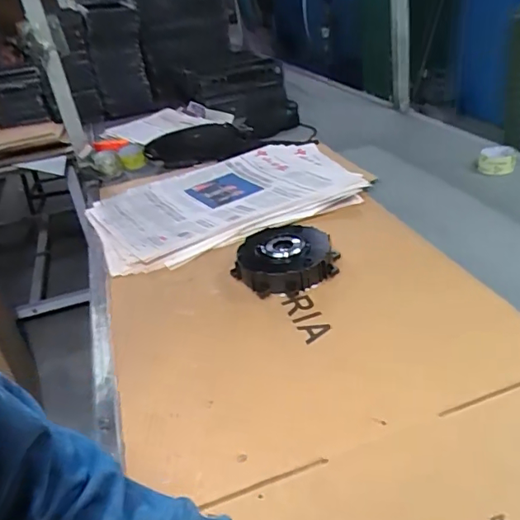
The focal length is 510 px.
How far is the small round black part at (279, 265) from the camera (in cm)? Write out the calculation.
Edge pixels: (230, 270), (338, 270)
True size ≈ 19.6 cm
Size in pixels = 338 - 230 = 108 px
Distance = focal length × true size / size in pixels = 510 × 19.6 / 108 = 92.6 cm
